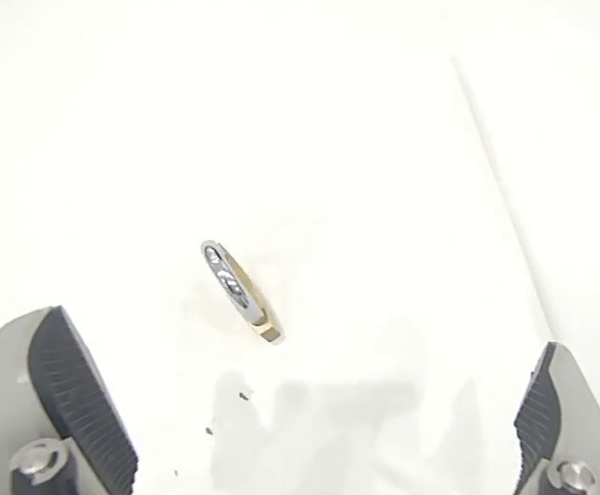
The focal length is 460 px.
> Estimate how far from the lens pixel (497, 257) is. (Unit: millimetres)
About 226 mm from the camera.
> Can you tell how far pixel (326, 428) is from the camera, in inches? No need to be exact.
Depth: 8 in.
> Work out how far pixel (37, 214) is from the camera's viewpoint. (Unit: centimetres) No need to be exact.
It's roughly 25 cm from the lens.
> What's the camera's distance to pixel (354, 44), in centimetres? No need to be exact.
26 cm.
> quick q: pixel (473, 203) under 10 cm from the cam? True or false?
False.
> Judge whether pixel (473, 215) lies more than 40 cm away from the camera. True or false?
False.
